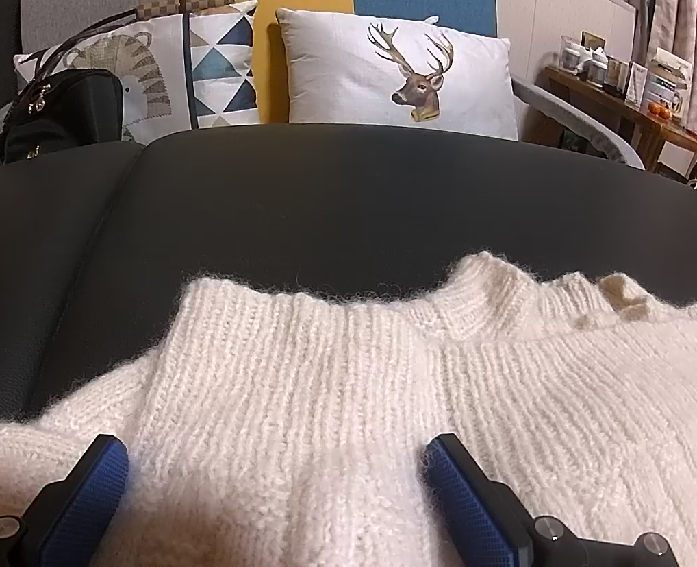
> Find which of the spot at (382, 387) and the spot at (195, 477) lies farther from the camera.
The spot at (382, 387)
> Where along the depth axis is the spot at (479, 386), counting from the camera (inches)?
5.3 inches
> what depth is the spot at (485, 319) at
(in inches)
6.6 inches
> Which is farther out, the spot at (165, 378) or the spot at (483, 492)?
The spot at (165, 378)
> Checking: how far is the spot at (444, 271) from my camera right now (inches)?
9.0 inches
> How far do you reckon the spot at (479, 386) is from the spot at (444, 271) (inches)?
4.1 inches
